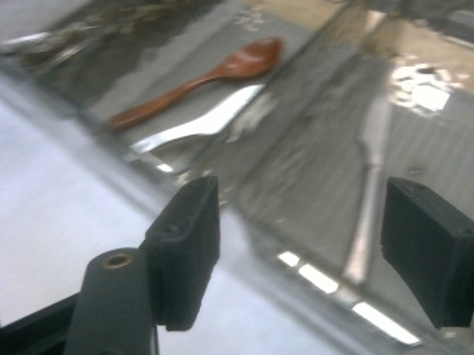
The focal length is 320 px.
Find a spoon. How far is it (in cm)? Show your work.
Location: (203, 79)
Edges: (117, 128), (282, 46)
Size in pixels = sqrt((282 - 117)^2 + (128 - 46)^2) = 184 px
Physical size ≈ 17.1 cm
Distance from the camera = focal length * physical size / size in pixels = 320 * 17.1 / 184 = 29.7 cm
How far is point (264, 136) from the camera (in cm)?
24.5
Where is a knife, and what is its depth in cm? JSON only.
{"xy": [369, 193], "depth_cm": 25.1}
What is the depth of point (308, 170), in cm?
26.2
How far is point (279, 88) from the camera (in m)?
0.230
